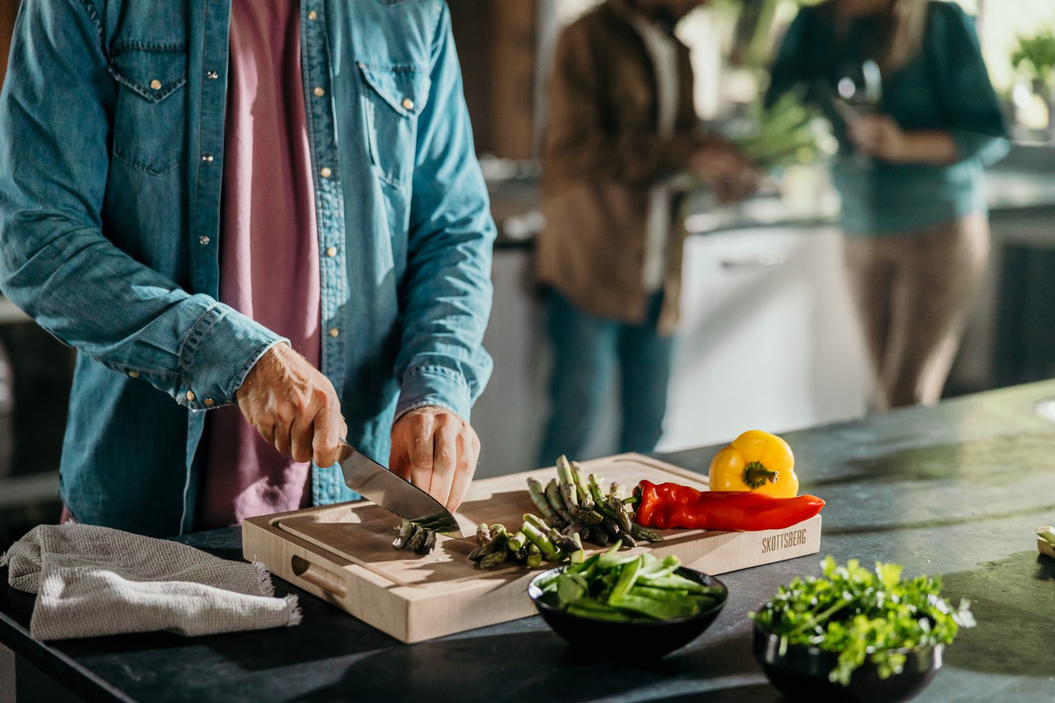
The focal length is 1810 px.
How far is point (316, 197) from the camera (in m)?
1.893
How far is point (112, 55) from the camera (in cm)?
179.1
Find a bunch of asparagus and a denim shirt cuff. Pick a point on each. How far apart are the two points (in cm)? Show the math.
Bunch of asparagus: pixel (587, 507), depth: about 173.1 cm
Denim shirt cuff: pixel (221, 357), depth: about 168.3 cm
Offset across the image: about 37.1 cm
Depth offset = 173.1 - 168.3 = 4.8 cm
Distance = sqrt(offset across the image^2 + depth offset^2) = sqrt(37.1^2 + 4.8^2) = 37.4 cm
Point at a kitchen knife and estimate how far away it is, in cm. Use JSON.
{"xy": [394, 492], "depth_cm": 167.1}
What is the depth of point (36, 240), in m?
1.734
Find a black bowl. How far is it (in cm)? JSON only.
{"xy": [627, 631], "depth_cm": 143.8}
